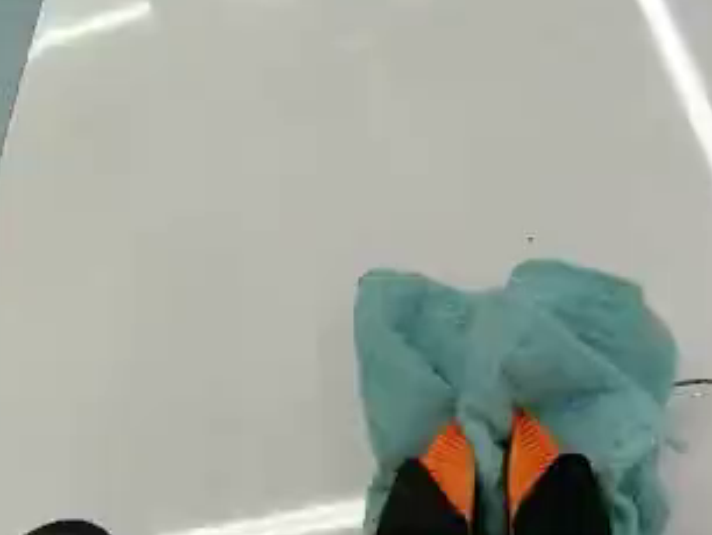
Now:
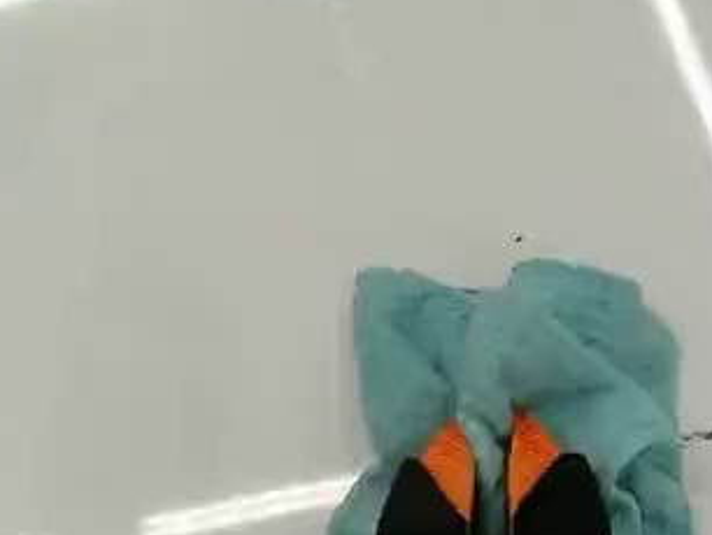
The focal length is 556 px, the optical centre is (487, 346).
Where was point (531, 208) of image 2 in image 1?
[539, 215]
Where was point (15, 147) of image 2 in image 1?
[119, 166]
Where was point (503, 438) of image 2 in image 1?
moved
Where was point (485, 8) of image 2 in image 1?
[504, 59]
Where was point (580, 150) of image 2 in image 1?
[579, 170]
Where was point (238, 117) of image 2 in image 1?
[304, 144]
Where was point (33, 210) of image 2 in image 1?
[137, 215]
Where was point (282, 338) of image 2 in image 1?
[341, 313]
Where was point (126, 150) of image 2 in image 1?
[213, 168]
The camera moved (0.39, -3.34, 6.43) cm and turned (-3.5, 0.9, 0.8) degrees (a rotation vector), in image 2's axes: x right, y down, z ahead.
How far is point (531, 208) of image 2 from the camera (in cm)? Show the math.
In image 1: (539, 215)
Lens distortion: small
With the camera's turn undone = (539, 215) rotated by (3.5, -0.9, -0.8) degrees = (529, 178)
Disparity in y = 178 - 208 = -30 px
Pixels from centre = 178 - 346 = -168 px
Depth = (focal length × move down - pixels from centre × move ahead) / disparity = (556 × (-3.34) - (-168) × 6.43) / (-30) = (-1857.04 - (-1080.24)) / (-30) = -776.8 / (-30) = 25.9 cm
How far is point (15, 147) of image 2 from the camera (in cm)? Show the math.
In image 1: (119, 166)
Lens distortion: too large to triangulate
Estimated depth ≈ 32.3 cm
